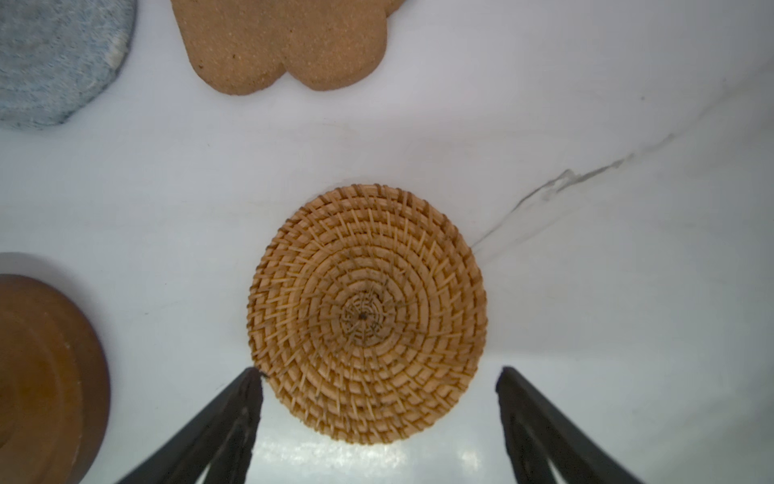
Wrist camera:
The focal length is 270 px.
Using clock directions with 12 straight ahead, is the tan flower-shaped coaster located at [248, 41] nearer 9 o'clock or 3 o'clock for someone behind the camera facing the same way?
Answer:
9 o'clock
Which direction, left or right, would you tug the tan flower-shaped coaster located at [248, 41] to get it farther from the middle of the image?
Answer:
left
